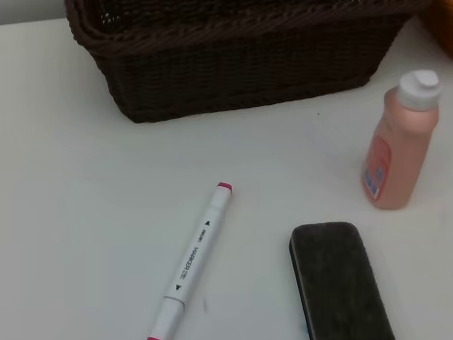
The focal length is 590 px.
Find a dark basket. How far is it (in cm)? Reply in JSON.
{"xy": [236, 48], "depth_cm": 49.2}
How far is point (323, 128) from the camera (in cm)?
55.0
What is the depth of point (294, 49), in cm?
50.7
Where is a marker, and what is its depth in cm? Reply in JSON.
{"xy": [188, 267], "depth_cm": 45.1}
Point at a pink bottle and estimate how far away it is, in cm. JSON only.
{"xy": [398, 144], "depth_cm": 43.1}
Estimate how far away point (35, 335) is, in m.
0.430
